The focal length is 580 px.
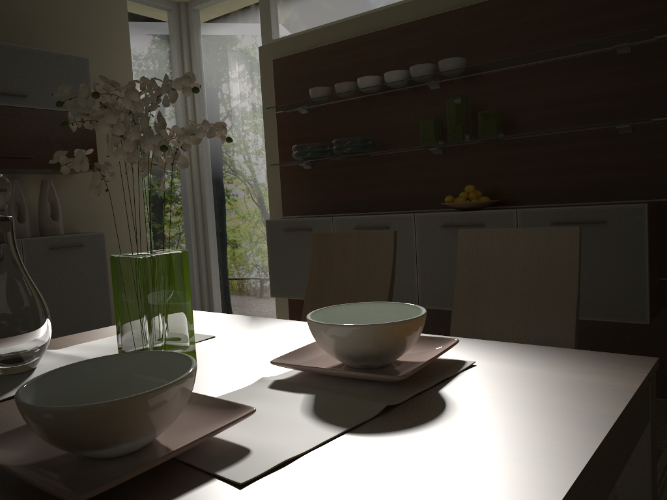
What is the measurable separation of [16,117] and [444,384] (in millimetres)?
3609

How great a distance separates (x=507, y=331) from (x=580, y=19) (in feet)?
7.28

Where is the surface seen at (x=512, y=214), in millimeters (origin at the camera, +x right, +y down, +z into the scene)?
(952, -188, 3063)

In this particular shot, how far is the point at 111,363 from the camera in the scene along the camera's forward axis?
894 mm

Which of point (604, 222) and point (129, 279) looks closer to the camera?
point (129, 279)

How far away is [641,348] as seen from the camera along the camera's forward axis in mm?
3060

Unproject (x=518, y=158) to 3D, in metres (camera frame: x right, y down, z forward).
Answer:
(1.08, -0.53, 3.36)

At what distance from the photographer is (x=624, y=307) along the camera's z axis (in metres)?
2.77

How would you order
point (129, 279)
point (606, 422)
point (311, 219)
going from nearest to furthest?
point (606, 422) → point (129, 279) → point (311, 219)

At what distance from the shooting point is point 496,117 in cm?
322

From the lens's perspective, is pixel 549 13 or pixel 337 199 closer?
pixel 549 13

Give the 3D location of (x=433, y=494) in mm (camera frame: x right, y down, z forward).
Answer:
(110, 269, 636)

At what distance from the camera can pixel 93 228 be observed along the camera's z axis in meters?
4.43

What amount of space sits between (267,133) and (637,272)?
2906 millimetres

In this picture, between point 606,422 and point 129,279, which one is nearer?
point 606,422

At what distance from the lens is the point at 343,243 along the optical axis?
2.04 meters

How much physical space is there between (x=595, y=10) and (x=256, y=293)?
3.29 metres

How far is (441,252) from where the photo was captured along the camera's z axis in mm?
3338

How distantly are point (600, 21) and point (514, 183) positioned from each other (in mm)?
950

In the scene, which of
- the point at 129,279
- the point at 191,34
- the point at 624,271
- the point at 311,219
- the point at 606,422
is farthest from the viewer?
the point at 191,34

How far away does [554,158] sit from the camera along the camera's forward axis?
10.6 feet

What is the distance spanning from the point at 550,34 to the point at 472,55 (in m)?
0.46

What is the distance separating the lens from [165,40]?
5.09 metres
